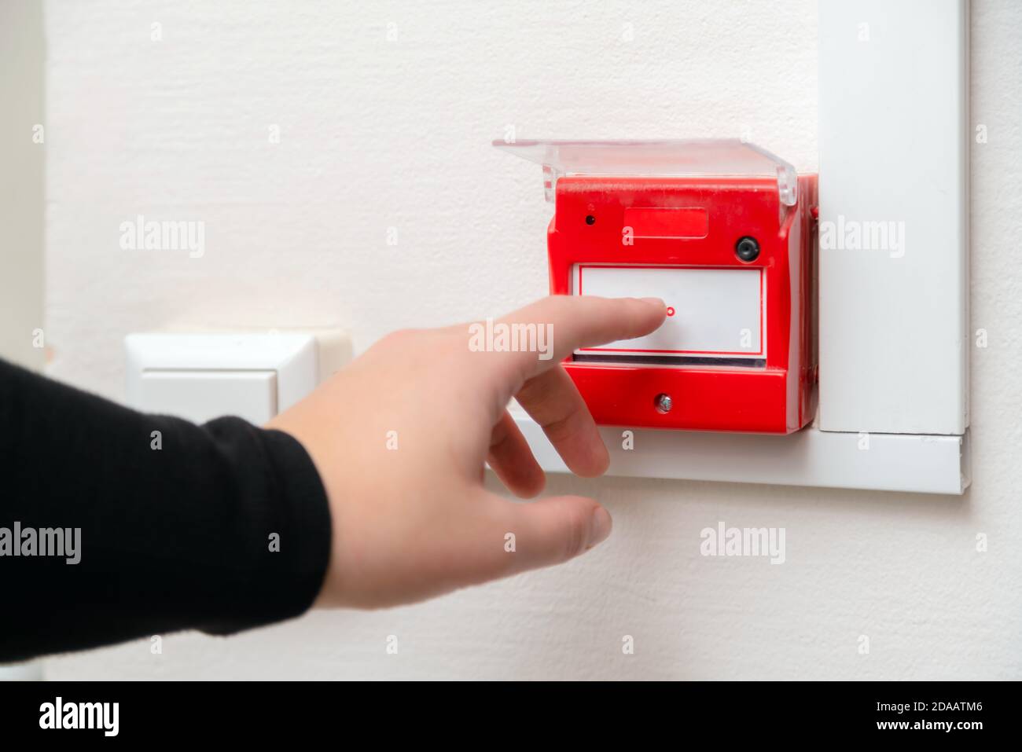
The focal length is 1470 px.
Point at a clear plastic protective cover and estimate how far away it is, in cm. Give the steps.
Pixel: (655, 159)
Opposite edges: (494, 145), (794, 170)
Size in pixels = √((794 - 494)² + (170 - 145)²) = 301 px
Physical size ≈ 10.4 cm
Distance from the camera = focal length × physical size / size in pixels = 1470 × 10.4 / 301 = 50.8 cm
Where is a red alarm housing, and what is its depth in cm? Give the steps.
Pixel: (696, 269)
Opposite edges: (610, 143), (776, 431)
Size in pixels = √((776 - 610)² + (431 - 143)²) = 332 px
Physical size ≈ 11.5 cm
Distance from the camera = focal length × physical size / size in pixels = 1470 × 11.5 / 332 = 50.9 cm
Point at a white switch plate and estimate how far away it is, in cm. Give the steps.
Pixel: (229, 372)
Opposite edges: (129, 380), (350, 356)
Size in pixels = √((350 - 129)² + (380 - 356)²) = 222 px
Physical size ≈ 9.0 cm
Distance from the camera = focal length × physical size / size in pixels = 1470 × 9.0 / 222 = 59.6 cm
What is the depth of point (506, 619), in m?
0.59
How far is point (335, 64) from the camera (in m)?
0.59
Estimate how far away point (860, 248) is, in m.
0.51
